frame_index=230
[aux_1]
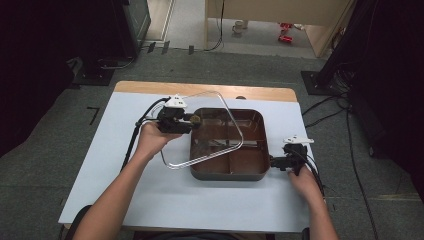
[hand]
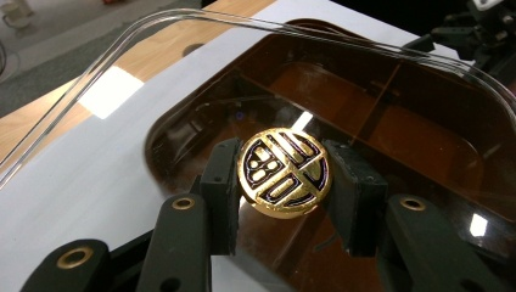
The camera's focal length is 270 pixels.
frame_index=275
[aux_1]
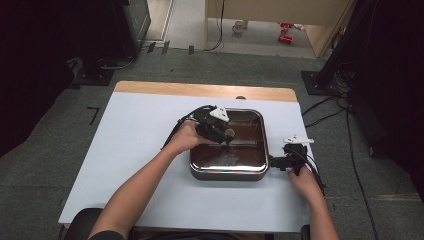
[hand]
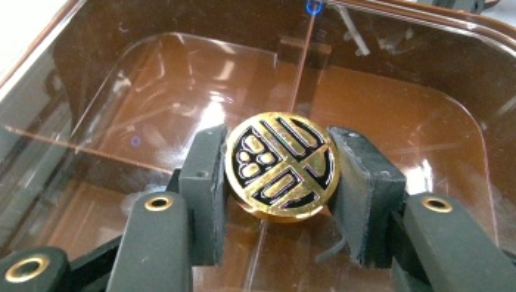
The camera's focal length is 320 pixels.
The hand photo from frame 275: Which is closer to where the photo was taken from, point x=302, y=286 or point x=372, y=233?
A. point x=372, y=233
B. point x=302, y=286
A
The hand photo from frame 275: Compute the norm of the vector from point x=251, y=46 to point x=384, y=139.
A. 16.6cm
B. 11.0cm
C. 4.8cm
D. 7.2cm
B
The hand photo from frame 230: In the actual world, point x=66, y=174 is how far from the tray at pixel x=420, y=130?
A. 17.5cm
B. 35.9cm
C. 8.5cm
B
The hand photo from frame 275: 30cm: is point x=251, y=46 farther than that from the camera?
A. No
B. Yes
A
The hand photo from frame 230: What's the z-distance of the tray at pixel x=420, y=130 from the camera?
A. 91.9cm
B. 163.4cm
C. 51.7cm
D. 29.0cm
D
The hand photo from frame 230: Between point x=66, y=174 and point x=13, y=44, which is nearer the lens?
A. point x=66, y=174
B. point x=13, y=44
A
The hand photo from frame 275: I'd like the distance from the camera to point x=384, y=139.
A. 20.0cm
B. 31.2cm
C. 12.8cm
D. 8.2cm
A
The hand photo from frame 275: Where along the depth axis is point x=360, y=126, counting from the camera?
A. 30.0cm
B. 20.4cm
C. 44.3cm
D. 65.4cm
B
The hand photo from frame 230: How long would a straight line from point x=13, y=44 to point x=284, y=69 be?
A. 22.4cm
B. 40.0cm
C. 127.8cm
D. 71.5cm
C
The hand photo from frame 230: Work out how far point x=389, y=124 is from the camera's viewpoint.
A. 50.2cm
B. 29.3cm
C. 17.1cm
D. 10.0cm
B
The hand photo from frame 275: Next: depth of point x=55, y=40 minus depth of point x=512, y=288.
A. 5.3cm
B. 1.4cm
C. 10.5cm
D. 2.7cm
C
